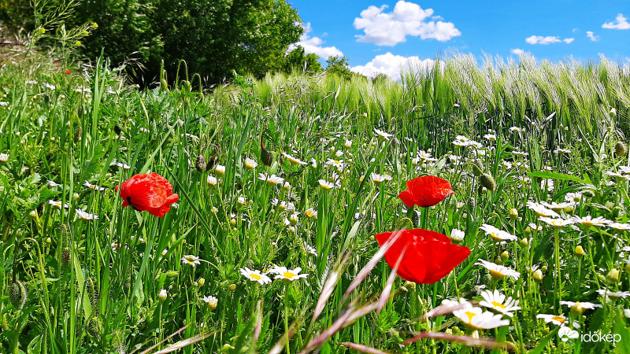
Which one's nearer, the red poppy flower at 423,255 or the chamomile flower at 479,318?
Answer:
the chamomile flower
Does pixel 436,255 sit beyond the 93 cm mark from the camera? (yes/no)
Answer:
no
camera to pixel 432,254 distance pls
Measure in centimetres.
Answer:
46 cm
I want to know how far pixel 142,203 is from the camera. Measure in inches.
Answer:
23 in
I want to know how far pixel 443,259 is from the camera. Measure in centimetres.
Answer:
46 cm
